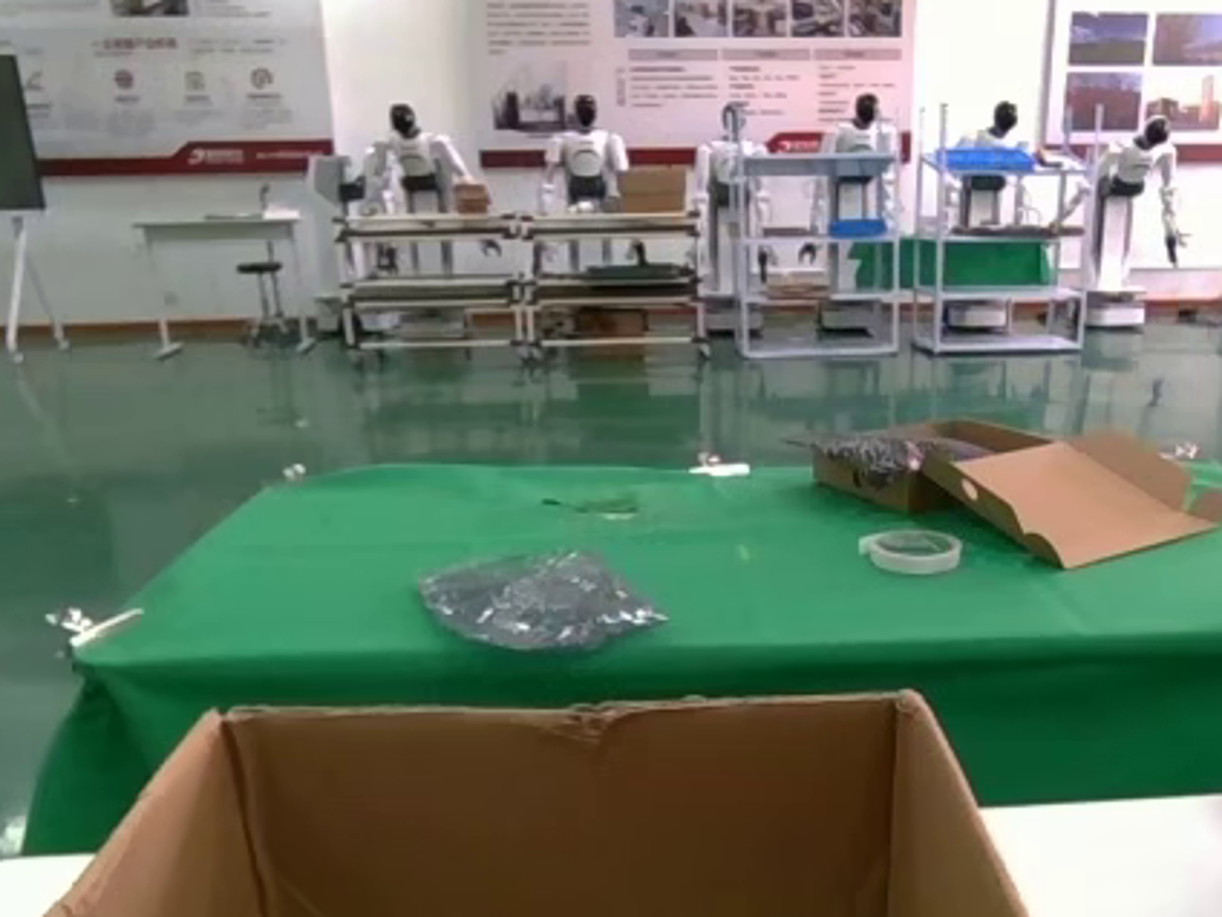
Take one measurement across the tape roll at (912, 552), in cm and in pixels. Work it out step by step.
Physical size ≈ 9.6 cm
Opposite edges: (860, 552), (961, 552)
Size in the image = 961 - 860 = 101 px
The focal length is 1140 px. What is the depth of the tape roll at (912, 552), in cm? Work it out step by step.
Distance from the camera = focal length × physical size / size in the image = 1140 × 9.6 / 101 = 108.4 cm
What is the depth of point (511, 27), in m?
7.08
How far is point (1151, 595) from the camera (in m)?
0.99
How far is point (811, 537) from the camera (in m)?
1.15
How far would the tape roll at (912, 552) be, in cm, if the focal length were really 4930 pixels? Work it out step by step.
Distance from the camera = focal length × physical size / size in the image = 4930 × 9.6 / 101 = 468.6 cm
